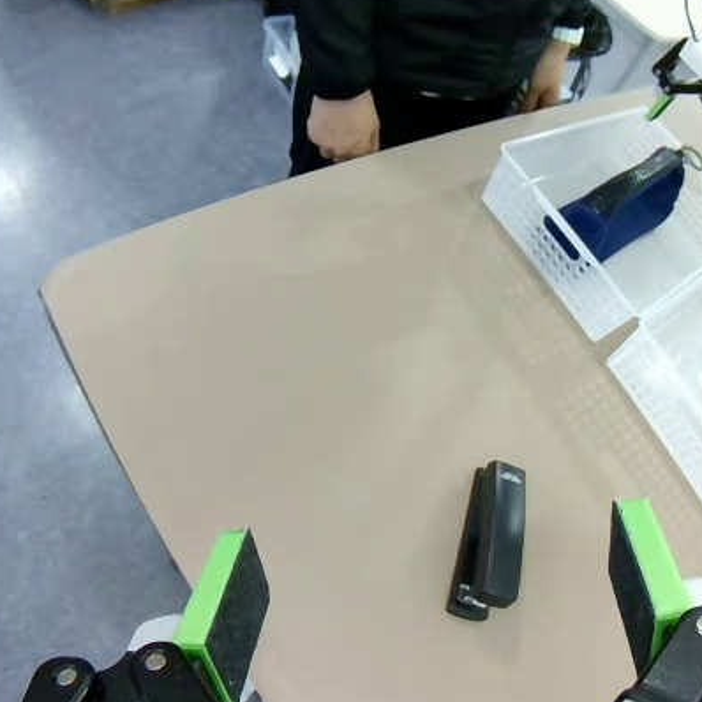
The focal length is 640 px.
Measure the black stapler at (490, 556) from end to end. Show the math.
Actual size ≈ 12.1 cm
Opposite edges: (477, 620), (511, 464)
Apparent size = sqrt((511 - 477)^2 + (620 - 464)^2) = 160 px
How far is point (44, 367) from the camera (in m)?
1.298
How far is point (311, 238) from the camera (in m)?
0.565
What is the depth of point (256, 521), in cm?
43.9
